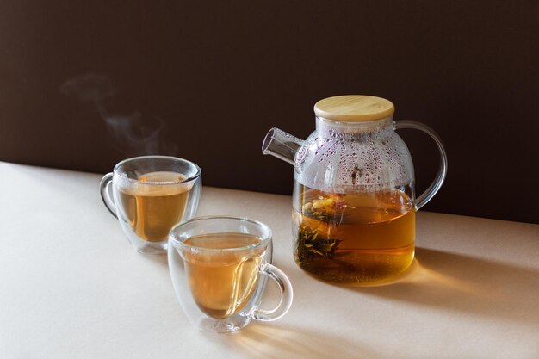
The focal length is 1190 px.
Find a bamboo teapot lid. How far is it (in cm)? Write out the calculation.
Pixel: (354, 108)
Edges: (314, 108), (394, 108)
Apparent span = 394 - 314 = 80 px
Real span ~ 7.8 cm
Distance = focal length * real span / apparent span = 1190 * 7.8 / 80 = 116.0 cm
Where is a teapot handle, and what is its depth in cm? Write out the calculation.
Pixel: (442, 161)
Edges: (421, 123), (433, 195)
Apparent span = sqrt((433 - 421)**2 + (195 - 123)**2) = 73 px
Real span ~ 7.4 cm
Distance = focal length * real span / apparent span = 1190 * 7.4 / 73 = 120.6 cm
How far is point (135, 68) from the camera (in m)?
1.42
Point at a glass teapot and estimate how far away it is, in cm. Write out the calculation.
Pixel: (353, 190)
Edges: (348, 95), (358, 281)
Apparent span = sqrt((358 - 348)**2 + (281 - 95)**2) = 186 px
Real span ~ 18.2 cm
Distance = focal length * real span / apparent span = 1190 * 18.2 / 186 = 116.4 cm
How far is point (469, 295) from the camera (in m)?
1.15
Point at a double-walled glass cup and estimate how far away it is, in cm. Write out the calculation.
Pixel: (224, 272)
Edges: (182, 223), (265, 320)
Apparent span = sqrt((265 - 182)**2 + (320 - 223)**2) = 128 px
Real span ~ 11.6 cm
Distance = focal length * real span / apparent span = 1190 * 11.6 / 128 = 107.8 cm
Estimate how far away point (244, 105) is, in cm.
138.3
